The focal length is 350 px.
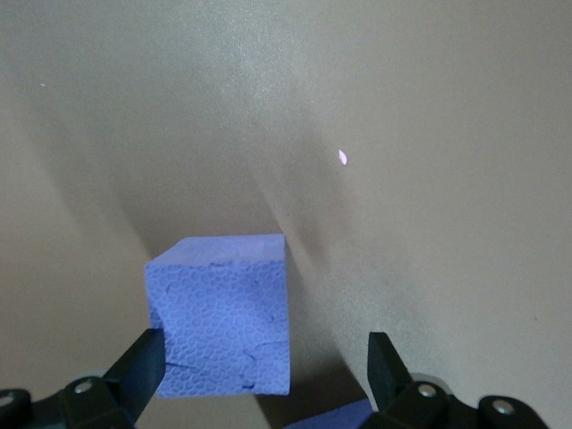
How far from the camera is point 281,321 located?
0.480 ft

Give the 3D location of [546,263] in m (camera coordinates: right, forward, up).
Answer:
(0.155, 0.206, -0.027)

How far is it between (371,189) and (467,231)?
0.208 feet

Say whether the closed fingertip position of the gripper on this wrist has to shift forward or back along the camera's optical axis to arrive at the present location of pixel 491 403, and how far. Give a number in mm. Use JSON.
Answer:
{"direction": "back", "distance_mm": 67}

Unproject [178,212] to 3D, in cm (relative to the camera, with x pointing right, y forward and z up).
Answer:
(-6.4, 20.1, 0.4)

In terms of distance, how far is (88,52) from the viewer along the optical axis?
189 mm

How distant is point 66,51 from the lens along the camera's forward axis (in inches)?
7.42

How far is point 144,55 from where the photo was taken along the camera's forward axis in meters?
0.189

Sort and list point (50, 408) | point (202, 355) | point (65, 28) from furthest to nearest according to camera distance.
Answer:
point (65, 28) > point (202, 355) > point (50, 408)

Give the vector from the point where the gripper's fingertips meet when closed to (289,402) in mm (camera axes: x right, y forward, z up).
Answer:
(11, 55, -55)

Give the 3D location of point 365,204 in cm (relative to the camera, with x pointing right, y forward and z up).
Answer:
(4.5, 20.1, 0.8)

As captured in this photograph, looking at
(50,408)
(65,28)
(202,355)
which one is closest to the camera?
(50,408)

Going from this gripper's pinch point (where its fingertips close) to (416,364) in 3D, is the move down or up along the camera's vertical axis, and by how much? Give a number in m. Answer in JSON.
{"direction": "down", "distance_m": 0.029}

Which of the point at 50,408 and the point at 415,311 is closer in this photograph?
the point at 50,408

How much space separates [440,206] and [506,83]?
7.7 cm

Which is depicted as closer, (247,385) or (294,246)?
(247,385)

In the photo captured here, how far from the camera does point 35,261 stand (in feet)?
0.674

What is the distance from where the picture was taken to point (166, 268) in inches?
5.61

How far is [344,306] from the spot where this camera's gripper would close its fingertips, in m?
0.064

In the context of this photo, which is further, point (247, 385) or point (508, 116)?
point (508, 116)

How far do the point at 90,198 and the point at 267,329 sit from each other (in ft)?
0.435

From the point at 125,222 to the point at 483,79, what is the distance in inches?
8.63

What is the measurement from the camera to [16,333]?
0.212 m

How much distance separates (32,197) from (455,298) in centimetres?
25.8

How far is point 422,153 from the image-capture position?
0.645 ft

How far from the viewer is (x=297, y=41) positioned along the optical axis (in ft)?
0.617

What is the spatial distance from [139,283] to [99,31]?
0.143 metres
